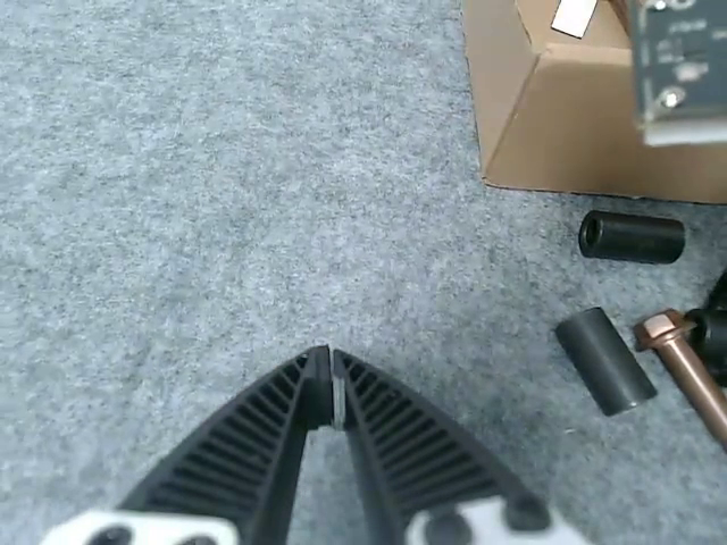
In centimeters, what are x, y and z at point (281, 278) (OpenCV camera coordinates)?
(-3.0, 0.2, 19.1)

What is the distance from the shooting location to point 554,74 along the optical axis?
167mm

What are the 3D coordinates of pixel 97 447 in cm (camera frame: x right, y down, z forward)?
(-8.2, 5.4, 15.9)

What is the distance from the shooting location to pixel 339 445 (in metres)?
0.165

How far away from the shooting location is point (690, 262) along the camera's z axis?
0.691 feet

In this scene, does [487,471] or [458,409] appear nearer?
[487,471]

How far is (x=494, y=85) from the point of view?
0.676 ft

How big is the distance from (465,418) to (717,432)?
0.280 ft

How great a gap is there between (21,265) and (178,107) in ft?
0.299

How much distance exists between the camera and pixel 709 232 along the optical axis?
219 millimetres

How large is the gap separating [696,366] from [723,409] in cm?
1.6

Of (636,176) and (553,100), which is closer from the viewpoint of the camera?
(553,100)

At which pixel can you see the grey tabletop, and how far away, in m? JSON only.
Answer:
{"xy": [172, 170], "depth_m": 0.209}

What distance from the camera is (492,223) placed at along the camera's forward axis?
0.212m

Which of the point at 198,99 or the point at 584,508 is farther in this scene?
the point at 198,99

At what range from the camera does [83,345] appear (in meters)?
0.173

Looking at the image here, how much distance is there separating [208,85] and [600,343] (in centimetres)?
19.4

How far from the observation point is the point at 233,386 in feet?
0.562
